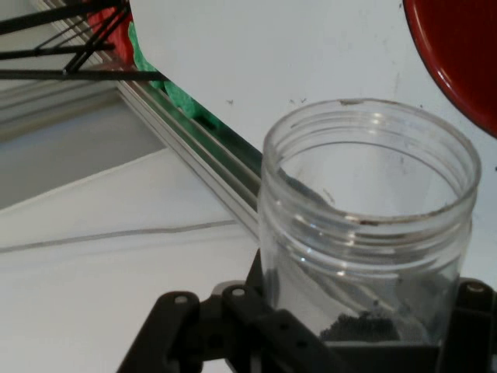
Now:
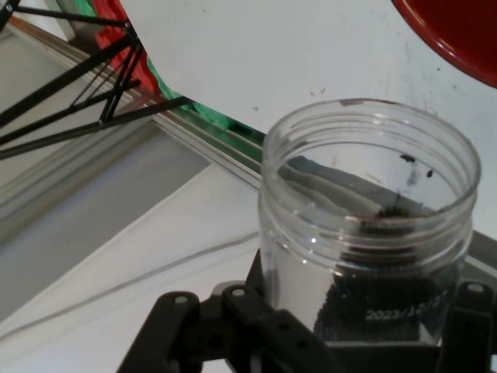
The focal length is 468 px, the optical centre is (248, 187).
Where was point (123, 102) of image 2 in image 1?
[90, 62]
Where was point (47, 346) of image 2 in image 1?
out of view
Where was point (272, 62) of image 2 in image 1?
[261, 59]
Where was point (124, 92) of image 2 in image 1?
[95, 52]
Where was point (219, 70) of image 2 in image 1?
[204, 54]
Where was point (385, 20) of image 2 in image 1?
[385, 46]
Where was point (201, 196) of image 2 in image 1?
[148, 176]
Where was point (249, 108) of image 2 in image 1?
[224, 100]
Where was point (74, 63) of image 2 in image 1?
[48, 7]
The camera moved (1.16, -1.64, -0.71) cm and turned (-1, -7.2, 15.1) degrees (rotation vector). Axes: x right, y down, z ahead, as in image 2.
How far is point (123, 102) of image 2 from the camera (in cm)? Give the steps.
Match in image 1: (90, 62)
Lens distortion: small
Without the rotation = (90, 62) rotated by (1, 7.2, -15.1) degrees = (125, 95)
Shift in y = 95 − 102 = -7 px, too small to triangulate
Depth ≈ 118.3 cm
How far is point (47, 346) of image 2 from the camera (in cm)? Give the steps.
Match in image 1: out of view, so can't triangulate
Depth ≈ 73.4 cm
